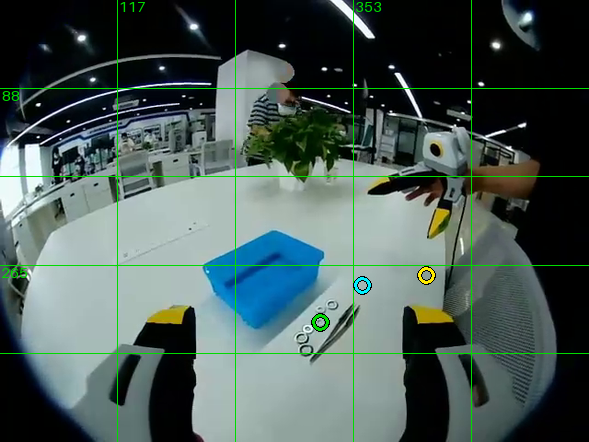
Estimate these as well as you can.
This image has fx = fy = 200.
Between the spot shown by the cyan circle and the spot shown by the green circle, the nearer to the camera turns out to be the spot shown by the green circle.
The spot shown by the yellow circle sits three hundred forty millimetres from the camera.
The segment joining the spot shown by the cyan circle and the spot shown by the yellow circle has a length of one hundred fifty-nine millimetres.
